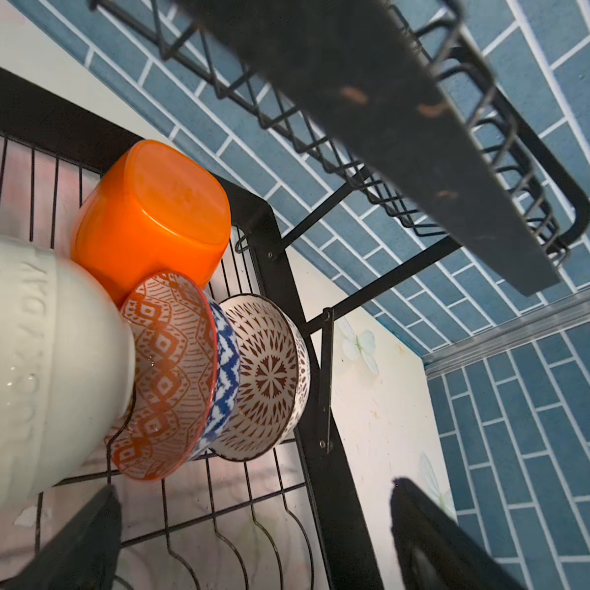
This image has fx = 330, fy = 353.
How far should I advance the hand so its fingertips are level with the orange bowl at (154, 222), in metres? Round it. 0.15 metres from the fingertips.
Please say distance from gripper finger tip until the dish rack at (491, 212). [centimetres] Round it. I'd put it at 11 centimetres.
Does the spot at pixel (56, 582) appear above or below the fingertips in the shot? In the shot, the spot at pixel (56, 582) is below the fingertips.
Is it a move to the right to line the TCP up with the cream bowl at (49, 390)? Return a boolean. False
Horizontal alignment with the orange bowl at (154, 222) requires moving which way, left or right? Left.
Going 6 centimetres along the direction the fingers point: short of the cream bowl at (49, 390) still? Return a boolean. False
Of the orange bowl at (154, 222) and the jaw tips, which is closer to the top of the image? The orange bowl at (154, 222) is nearer the top of the image than the jaw tips.
